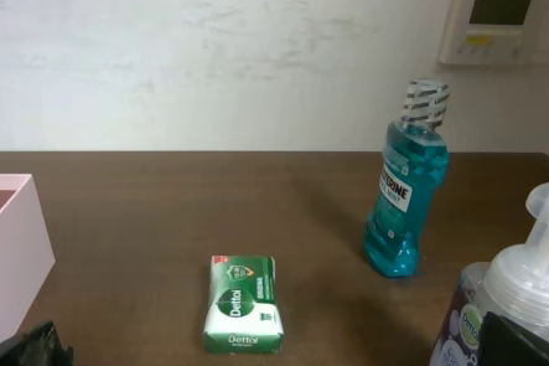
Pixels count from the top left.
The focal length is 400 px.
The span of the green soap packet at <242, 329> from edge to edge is 5 cm.
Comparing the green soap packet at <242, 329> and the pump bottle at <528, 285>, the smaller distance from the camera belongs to the pump bottle.
